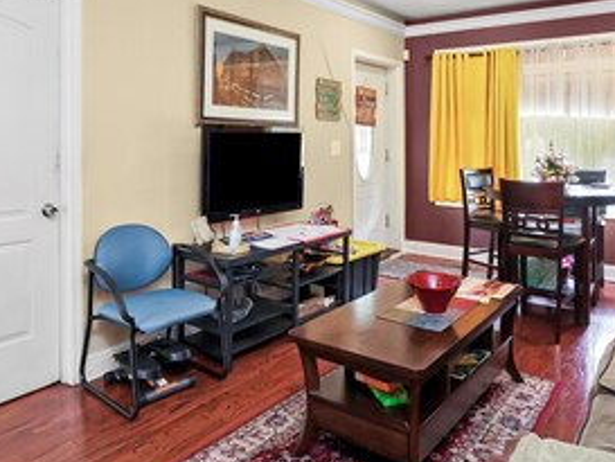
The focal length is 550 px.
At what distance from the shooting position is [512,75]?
491 cm

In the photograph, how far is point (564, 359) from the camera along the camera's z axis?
10.5 ft

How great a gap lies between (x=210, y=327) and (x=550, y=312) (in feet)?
7.84

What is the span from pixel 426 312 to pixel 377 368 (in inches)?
20.4

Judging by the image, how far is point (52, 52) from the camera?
2.70 metres

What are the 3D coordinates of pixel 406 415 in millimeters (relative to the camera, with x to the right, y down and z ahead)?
(371, 647, 2125)

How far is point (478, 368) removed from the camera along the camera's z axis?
2.48 meters

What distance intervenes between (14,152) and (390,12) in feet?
12.3

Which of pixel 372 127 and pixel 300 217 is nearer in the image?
pixel 300 217

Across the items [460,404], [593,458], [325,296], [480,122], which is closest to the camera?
[593,458]

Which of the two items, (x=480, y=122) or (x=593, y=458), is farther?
(x=480, y=122)

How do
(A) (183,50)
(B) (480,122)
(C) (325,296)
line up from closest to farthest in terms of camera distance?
(A) (183,50) → (C) (325,296) → (B) (480,122)

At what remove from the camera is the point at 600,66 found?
4.49m

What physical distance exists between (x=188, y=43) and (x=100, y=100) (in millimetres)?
698

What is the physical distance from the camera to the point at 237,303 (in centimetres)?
340

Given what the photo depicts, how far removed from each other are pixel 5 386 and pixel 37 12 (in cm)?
180

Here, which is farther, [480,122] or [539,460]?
[480,122]

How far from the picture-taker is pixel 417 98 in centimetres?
555

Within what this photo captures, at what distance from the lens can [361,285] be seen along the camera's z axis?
415cm

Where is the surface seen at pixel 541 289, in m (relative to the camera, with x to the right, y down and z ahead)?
(1.72, 0.39, 4.04)

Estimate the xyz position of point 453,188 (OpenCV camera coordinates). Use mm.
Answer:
(1502, -476, 5494)

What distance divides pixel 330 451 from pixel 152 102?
6.72 feet

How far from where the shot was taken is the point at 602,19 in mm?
4365
